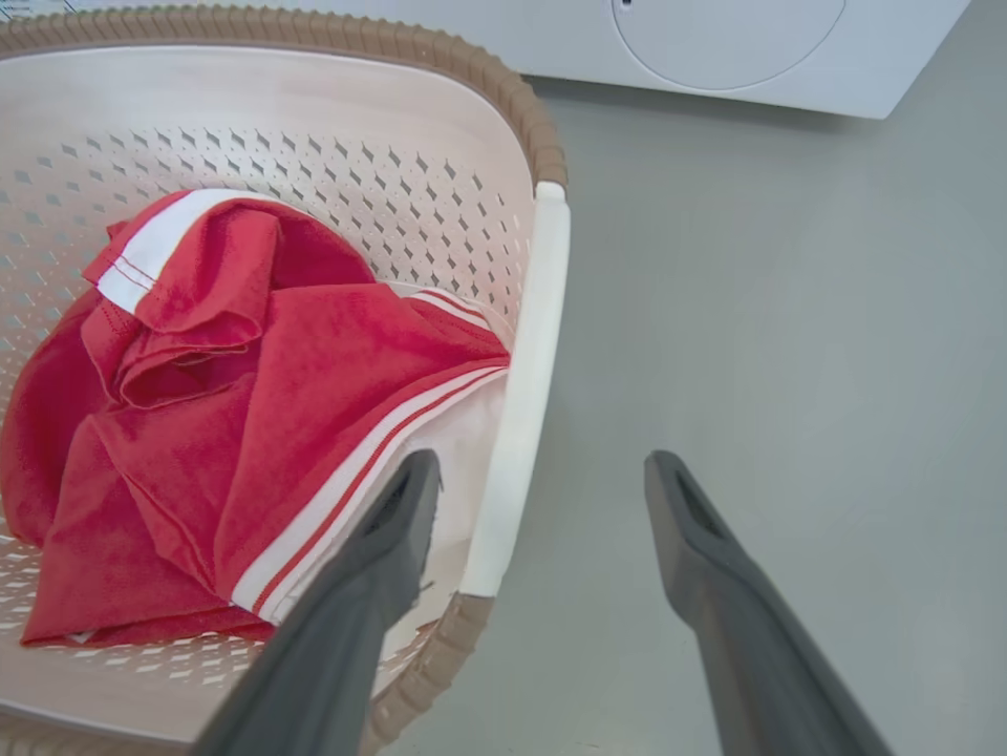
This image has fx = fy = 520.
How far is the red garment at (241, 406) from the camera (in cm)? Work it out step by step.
Real span ≈ 18.6 cm
Edge pixels: (96, 644), (343, 241)
Span in the image = √((343 - 96)² + (644 - 241)²) = 473 px
Depth = focal length · real span / span in the image = 520 · 18.6 / 473 = 20.4 cm
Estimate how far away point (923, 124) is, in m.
0.293
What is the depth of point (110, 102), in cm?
20.8
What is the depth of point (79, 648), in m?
0.176
